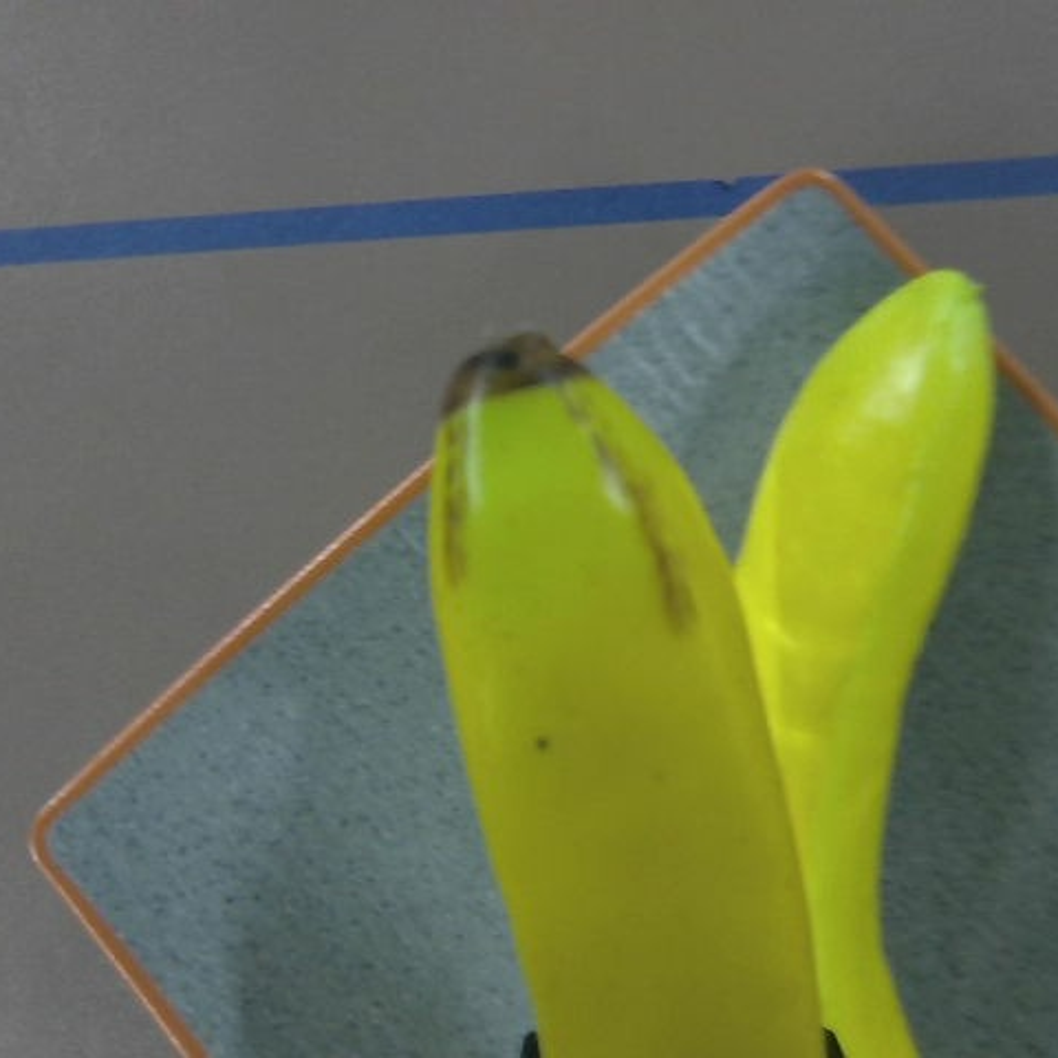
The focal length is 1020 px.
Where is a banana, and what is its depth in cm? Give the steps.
Location: (596, 649)
Edges: (461, 745), (753, 676)
Size in pixels = sqrt((753 - 461)**2 + (745 - 676)**2) = 300 px
True size ~ 3.3 cm
Distance from the camera = focal length * true size / size in pixels = 1020 * 3.3 / 300 = 11.2 cm
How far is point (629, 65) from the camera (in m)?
0.270
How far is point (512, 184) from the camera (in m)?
0.271
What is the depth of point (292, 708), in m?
0.206
